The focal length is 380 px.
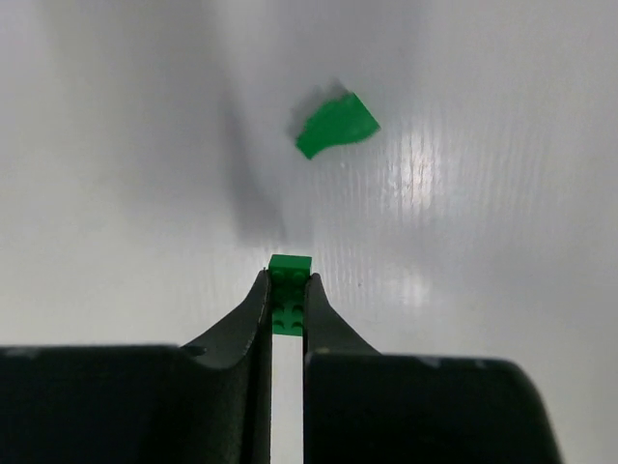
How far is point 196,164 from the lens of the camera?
0.185m

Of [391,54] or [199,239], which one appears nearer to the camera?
[391,54]

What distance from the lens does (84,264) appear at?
20.2 centimetres

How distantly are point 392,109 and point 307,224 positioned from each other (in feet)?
0.229

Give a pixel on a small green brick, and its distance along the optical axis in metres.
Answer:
(291, 265), 0.141 metres

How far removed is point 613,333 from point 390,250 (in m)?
0.151

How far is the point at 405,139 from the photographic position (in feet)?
0.601

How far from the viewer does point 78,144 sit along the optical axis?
0.592 feet

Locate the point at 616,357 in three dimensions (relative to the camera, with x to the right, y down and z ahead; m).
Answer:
(0.191, 0.076, 0.231)

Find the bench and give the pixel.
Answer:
(502, 251)

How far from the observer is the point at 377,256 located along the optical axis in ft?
0.670

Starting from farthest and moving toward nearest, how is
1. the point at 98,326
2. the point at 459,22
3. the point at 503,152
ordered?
1. the point at 98,326
2. the point at 503,152
3. the point at 459,22

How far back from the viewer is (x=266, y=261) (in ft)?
0.668

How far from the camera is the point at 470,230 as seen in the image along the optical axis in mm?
200

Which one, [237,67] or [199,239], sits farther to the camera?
[199,239]

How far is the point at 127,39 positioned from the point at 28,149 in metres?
0.073

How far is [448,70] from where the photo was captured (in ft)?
0.567

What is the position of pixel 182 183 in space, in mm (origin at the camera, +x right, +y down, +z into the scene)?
(-63, -25, 188)

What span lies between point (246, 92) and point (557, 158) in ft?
0.515
